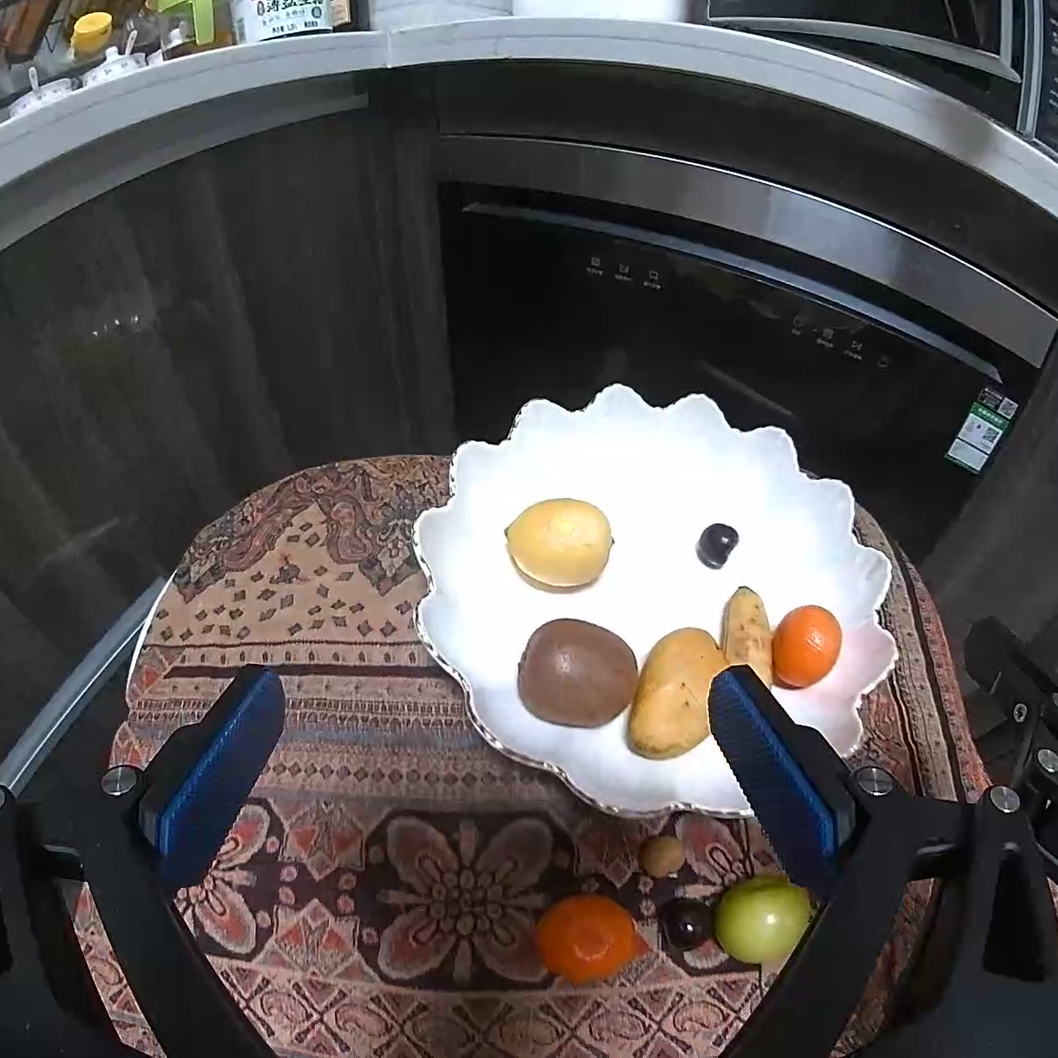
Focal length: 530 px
If the orange at (805,645) were moved halfway toward the brown kiwi, would it then be right of the brown kiwi in the camera's view? yes
Making a collage where they overlap and the real depth order is kept, which of the green apple or the dark grape at (716,546) goes behind? the dark grape
Would the orange at (805,645) need a longer hook than the green apple to pull it in to the camera? yes
If a level laser beam moves downward across the image from its top, which of the green apple or the brown kiwi does it cross first? the brown kiwi
Would tapping the green apple from the left move it closer to the middle of the image? no
